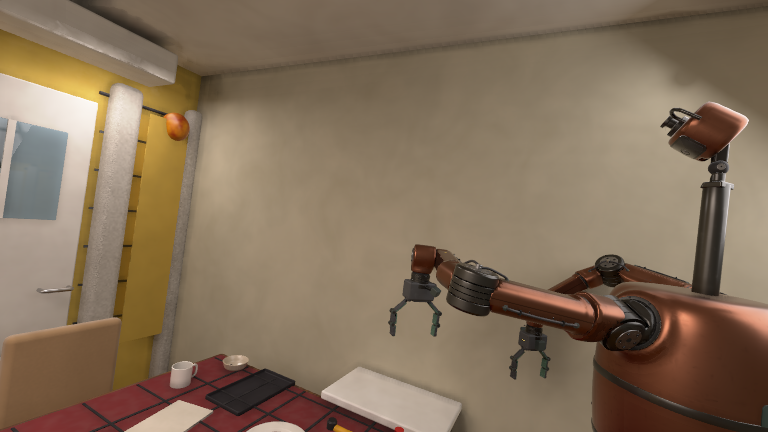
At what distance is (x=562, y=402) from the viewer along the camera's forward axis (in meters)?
1.457

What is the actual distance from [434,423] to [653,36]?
1.895 m

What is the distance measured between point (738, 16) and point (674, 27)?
19.4 centimetres

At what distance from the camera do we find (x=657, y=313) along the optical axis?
0.783m

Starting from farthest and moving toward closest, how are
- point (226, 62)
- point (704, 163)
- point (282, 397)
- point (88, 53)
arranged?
1. point (226, 62)
2. point (88, 53)
3. point (282, 397)
4. point (704, 163)

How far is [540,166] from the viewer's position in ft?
5.127

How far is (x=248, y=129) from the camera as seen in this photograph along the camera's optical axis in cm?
244.0

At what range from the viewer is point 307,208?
84.62 inches

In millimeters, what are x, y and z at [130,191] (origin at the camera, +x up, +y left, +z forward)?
(173, 1792, 2355)

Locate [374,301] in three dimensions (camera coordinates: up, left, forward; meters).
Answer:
(-0.486, 0.054, 1.892)

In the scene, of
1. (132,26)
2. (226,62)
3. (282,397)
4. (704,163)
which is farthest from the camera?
(226,62)

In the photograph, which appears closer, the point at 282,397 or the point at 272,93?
the point at 282,397

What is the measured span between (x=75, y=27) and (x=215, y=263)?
1574mm

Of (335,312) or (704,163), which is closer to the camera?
(704,163)

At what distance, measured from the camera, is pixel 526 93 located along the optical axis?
161.3cm

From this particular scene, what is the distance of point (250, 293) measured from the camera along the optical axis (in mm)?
2316

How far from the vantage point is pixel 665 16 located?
138.0 cm

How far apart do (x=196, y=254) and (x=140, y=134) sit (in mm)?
949

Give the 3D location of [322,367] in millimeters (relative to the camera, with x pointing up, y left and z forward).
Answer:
(-916, 372, 2014)

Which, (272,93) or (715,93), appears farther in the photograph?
(272,93)

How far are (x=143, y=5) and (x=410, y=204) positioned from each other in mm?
1794

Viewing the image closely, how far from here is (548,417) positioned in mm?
1476

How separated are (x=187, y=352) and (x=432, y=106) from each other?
8.311 feet
